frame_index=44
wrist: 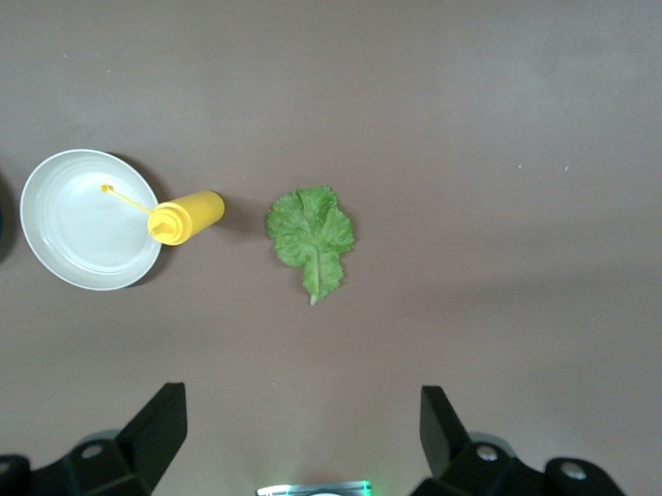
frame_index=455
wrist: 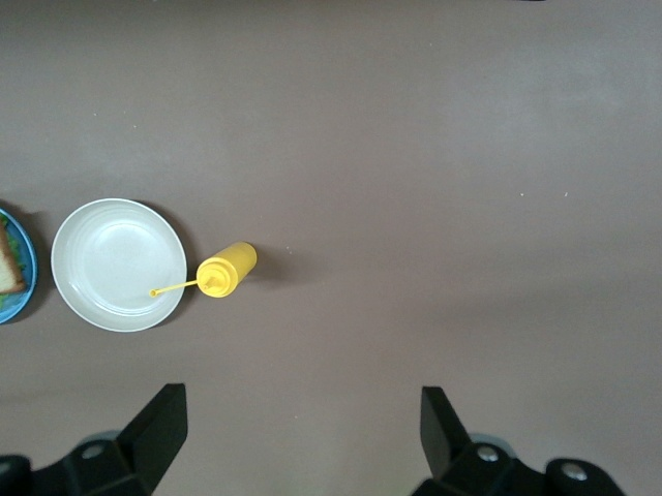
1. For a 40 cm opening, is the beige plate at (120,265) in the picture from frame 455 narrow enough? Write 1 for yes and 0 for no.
1
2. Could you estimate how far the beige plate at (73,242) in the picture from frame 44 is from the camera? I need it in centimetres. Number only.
57.7
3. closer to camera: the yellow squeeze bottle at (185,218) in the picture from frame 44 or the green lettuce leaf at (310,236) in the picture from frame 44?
yellow squeeze bottle
